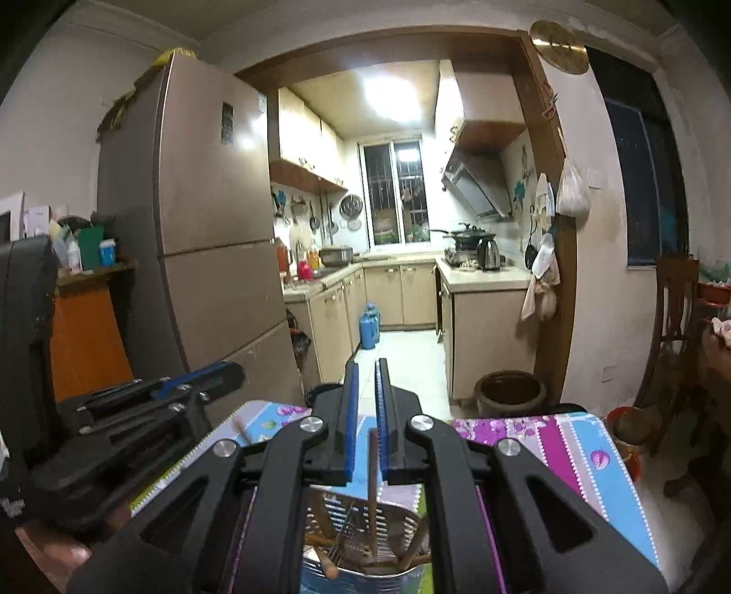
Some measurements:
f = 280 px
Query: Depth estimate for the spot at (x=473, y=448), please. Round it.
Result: 7 cm.
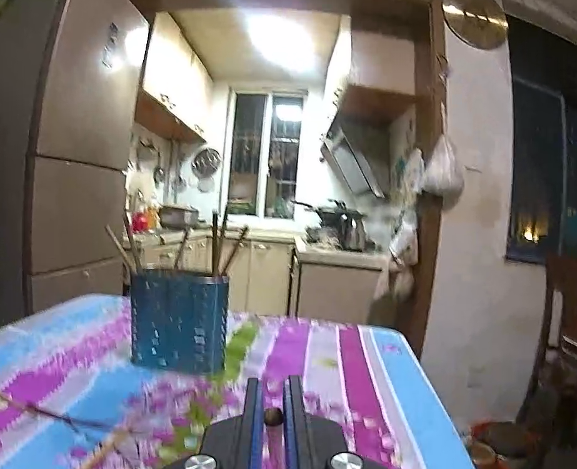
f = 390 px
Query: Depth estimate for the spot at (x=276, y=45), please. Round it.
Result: 291 cm.
